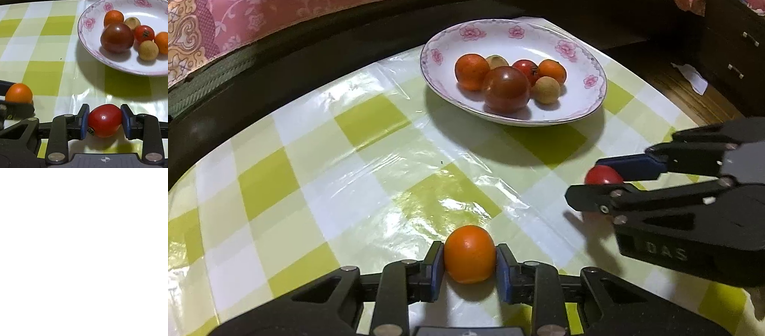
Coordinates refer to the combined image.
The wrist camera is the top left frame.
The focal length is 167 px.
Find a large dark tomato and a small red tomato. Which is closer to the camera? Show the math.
Large dark tomato: at (117, 37), depth ≈ 19.8 cm
Small red tomato: at (105, 120), depth ≈ 12.3 cm
Depths: 12.3 < 19.8
Closer to the camera: small red tomato
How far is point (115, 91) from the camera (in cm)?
19.4
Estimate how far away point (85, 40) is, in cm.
20.8
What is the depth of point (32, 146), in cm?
6.7
